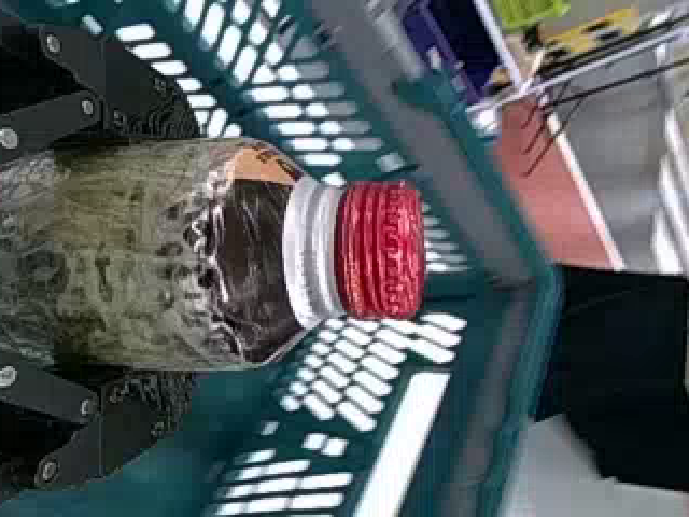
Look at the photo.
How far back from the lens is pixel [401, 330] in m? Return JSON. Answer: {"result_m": 0.37}
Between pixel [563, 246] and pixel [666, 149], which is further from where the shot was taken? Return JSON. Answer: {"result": "pixel [666, 149]"}
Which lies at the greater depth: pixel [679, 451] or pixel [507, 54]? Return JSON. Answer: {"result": "pixel [679, 451]"}
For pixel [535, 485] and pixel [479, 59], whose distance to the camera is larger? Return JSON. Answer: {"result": "pixel [535, 485]"}
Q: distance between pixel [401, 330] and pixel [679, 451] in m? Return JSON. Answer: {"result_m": 2.58}
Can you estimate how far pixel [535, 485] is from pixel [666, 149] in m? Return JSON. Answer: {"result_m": 4.30}
